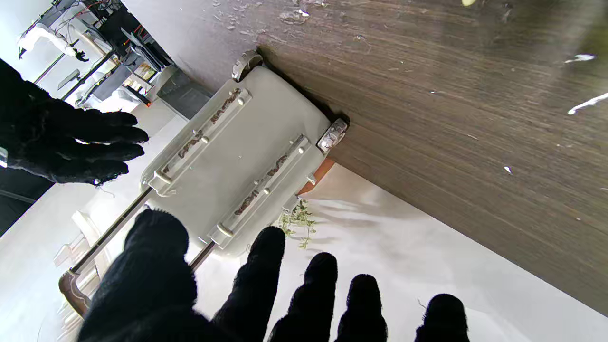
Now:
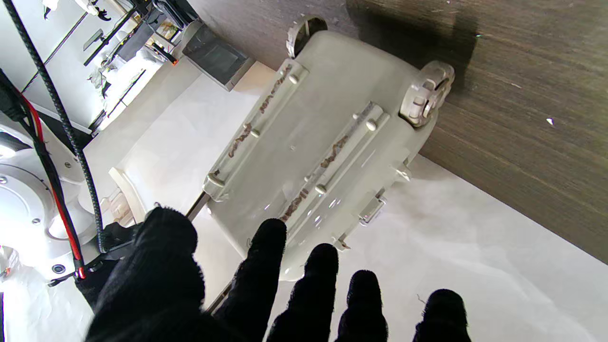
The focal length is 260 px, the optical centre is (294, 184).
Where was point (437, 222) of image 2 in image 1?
[412, 265]
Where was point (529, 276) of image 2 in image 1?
[507, 320]
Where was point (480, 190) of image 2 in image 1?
[451, 231]
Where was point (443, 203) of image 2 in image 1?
[417, 244]
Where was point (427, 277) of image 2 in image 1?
[407, 325]
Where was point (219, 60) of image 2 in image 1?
[194, 102]
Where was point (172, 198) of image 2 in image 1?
hidden
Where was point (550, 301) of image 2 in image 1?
out of view
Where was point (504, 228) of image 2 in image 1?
[478, 269]
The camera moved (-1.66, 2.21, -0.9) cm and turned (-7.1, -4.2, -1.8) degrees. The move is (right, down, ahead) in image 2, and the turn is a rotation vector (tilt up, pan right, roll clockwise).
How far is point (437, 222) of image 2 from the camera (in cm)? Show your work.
Same point in image 1: (412, 265)
Lens distortion: small
With the camera's turn undone = (412, 265) rotated by (7.1, 4.2, 1.8) degrees = (429, 237)
Disparity in y = 237 − 222 = 15 px
Pixels from centre = 237 − 184 = 53 px
Depth = (focal length × move down − pixels from centre × move ahead) / disparity = (260 × 2.21 − 53 × (-0.9)) / 15 = (574.6 − (-47.7)) / 15 = 622.3 / 15 = 41.5 cm
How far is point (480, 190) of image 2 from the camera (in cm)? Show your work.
Same point in image 1: (451, 231)
Lens distortion: small
With the camera's turn undone = (451, 231) rotated by (7.1, 4.2, 1.8) degrees = (474, 205)
Disparity in y = 205 − 190 = 15 px
Pixels from centre = 205 − 184 = 21 px
Depth = (focal length × move down − pixels from centre × move ahead) / disparity = (260 × 2.21 − 21 × (-0.9)) / 15 = (574.6 − (-18.9)) / 15 = 593.5 / 15 = 39.6 cm
